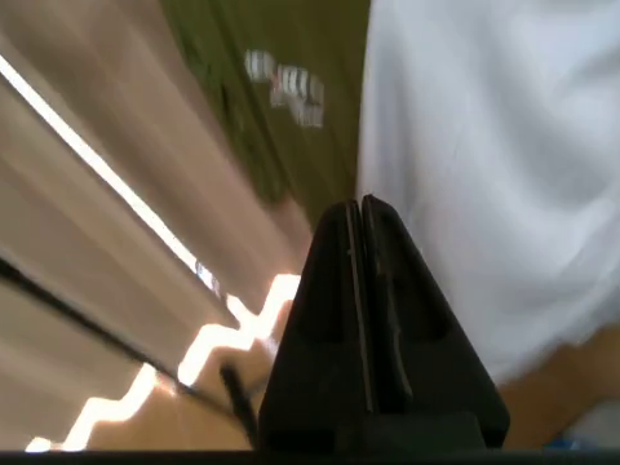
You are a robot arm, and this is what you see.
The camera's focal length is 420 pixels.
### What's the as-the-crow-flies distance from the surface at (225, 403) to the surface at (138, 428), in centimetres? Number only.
27.3

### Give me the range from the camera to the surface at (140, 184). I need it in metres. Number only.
0.872

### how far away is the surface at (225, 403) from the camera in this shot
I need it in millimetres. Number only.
1093

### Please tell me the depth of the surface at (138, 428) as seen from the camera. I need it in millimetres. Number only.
1155

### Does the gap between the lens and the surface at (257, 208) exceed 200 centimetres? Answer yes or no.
no

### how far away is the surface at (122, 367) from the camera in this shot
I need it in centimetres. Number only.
116.2

